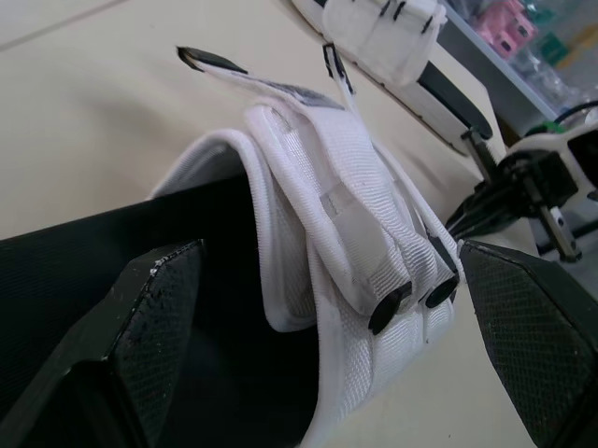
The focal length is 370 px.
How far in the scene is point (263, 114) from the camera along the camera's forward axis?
117 mm

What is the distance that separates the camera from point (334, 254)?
100 mm

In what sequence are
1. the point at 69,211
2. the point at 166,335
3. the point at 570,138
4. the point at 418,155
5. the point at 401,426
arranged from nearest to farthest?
the point at 166,335, the point at 69,211, the point at 401,426, the point at 570,138, the point at 418,155

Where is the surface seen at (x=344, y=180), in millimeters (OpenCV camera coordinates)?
(13, -12, 107)

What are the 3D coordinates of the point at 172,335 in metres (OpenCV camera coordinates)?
(-0.027, 0.024, 0.076)

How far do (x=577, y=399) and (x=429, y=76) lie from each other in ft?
1.23

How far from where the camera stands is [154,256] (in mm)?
80

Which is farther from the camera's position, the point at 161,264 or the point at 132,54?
the point at 132,54

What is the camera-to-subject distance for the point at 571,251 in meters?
0.26

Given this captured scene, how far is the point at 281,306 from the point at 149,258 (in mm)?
44

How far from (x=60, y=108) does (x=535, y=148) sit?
30.2cm

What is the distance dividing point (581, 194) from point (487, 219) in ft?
0.22

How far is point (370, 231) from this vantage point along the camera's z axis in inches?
4.00

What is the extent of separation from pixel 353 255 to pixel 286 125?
48 mm

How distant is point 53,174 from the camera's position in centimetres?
13.0

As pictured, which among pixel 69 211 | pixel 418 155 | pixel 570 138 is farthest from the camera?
pixel 418 155

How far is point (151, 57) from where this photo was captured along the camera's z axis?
0.19m

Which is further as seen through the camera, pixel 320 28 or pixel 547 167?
pixel 320 28

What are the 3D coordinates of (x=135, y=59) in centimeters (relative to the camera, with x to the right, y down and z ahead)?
(-8.4, -8.3, 18.6)

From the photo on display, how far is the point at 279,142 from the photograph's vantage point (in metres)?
0.11

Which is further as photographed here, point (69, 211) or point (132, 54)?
point (132, 54)

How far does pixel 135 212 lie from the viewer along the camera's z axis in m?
0.12

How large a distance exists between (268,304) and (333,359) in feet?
0.08
